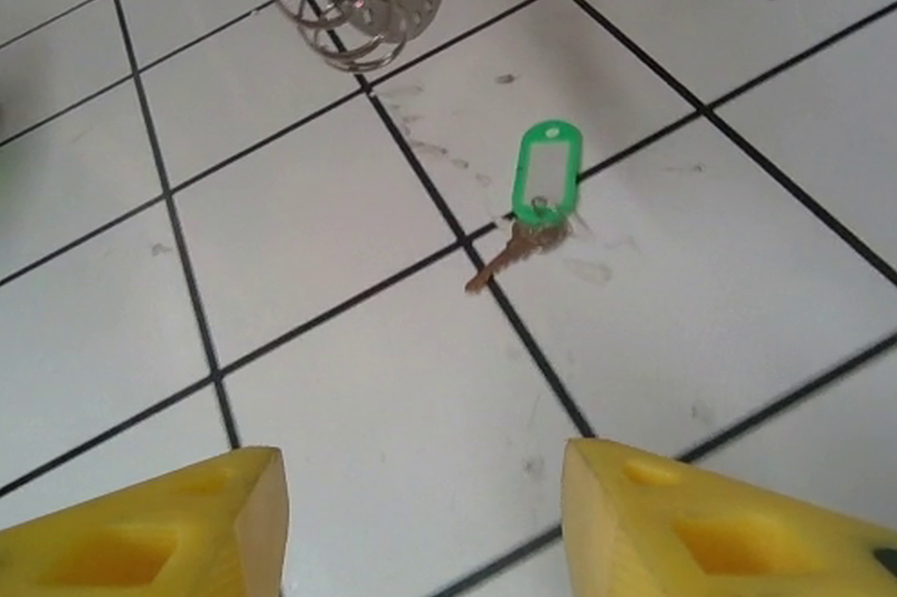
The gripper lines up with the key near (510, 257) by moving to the right.
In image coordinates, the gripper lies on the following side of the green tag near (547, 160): left.
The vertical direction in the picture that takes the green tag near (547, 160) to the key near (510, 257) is down.
